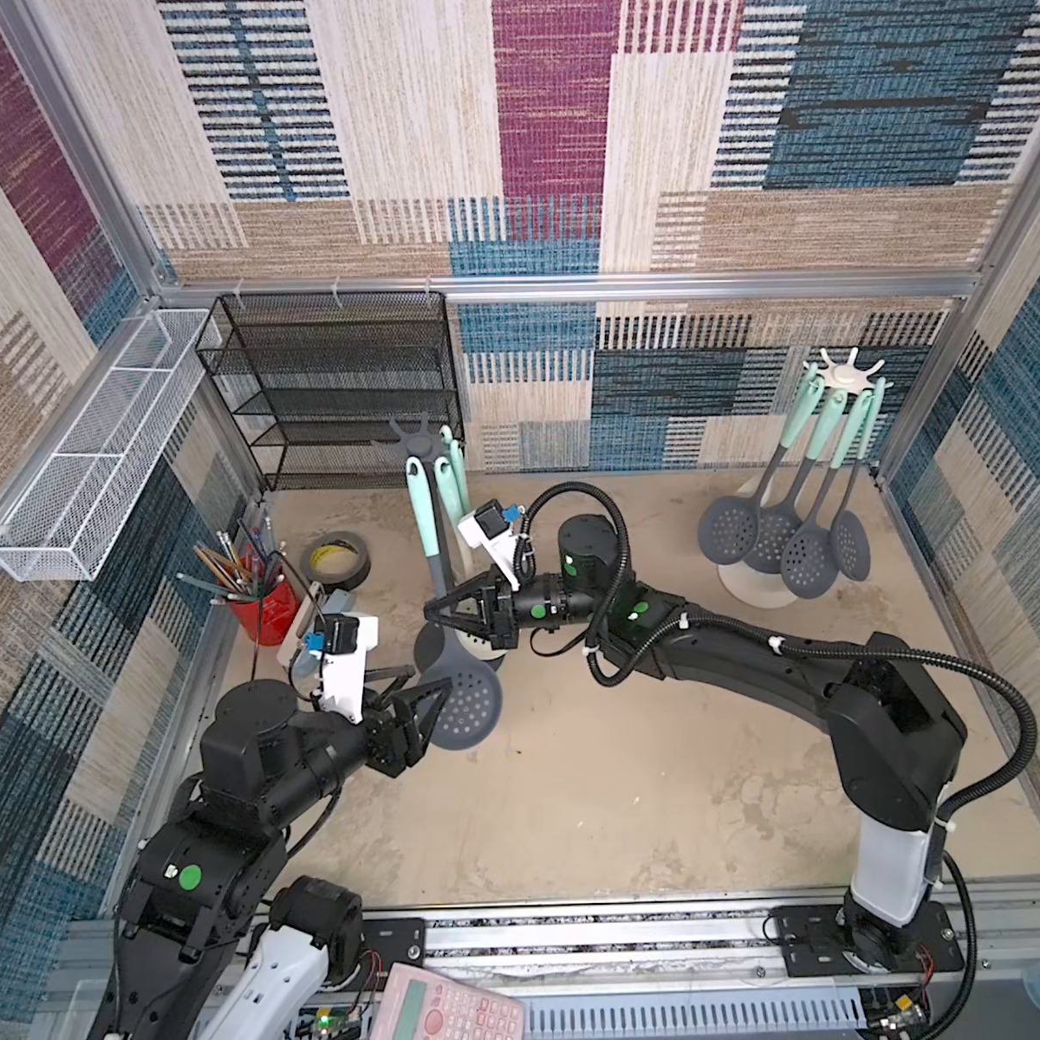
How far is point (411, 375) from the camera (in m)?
1.100
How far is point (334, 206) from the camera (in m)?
0.871
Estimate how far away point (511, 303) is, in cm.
100.1
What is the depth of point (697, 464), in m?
1.269
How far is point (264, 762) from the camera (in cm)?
47.7
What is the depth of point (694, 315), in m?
1.021
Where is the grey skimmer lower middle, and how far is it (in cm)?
(810, 558), 93.5 cm
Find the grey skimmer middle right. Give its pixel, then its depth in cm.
(775, 523), 95.7 cm
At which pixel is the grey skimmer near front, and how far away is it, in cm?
(849, 542), 95.5 cm
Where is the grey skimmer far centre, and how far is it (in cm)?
(728, 526), 97.3 cm
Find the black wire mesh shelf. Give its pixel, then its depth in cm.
(319, 383), 110.2 cm
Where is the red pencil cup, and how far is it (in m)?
(243, 572), 0.968 m
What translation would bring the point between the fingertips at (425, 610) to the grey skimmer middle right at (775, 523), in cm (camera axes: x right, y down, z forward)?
46.5, -10.2, 23.6
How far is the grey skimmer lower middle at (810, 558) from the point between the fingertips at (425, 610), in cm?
55.4
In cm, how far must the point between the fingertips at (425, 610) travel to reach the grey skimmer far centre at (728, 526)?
48.4
